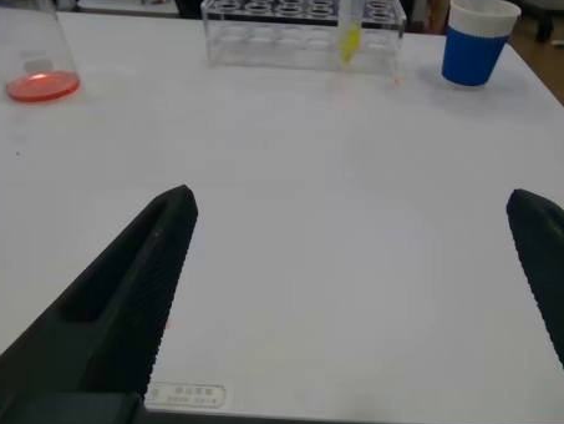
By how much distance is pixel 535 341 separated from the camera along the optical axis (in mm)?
233

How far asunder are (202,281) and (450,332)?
163 mm

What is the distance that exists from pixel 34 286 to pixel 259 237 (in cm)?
14.9

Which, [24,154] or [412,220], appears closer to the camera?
[412,220]

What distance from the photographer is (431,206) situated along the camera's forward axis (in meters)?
0.326

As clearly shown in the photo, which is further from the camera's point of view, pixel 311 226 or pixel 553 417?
pixel 311 226

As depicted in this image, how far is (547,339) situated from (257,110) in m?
0.341

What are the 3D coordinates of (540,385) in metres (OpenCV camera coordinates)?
(0.147, 0.099, 0.213)

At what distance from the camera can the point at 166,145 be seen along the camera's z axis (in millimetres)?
395

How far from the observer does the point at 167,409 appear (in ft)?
0.697

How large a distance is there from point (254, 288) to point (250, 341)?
0.038 metres

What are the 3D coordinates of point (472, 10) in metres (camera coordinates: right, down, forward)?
(0.224, -0.237, 0.456)

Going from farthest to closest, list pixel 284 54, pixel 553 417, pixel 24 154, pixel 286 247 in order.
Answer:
1. pixel 284 54
2. pixel 24 154
3. pixel 286 247
4. pixel 553 417

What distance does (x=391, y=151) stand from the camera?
0.386m

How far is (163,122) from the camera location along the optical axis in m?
0.427

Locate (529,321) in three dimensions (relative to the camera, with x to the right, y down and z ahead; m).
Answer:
(0.159, 0.070, 0.243)

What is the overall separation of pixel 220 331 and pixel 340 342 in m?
0.072

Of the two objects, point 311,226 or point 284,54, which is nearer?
point 311,226

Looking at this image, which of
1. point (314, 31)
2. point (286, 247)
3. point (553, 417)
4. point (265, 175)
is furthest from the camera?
point (314, 31)

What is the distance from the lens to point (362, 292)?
264 millimetres

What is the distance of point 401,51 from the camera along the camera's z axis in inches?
22.31

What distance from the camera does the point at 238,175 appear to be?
0.361 m

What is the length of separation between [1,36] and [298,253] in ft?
1.152
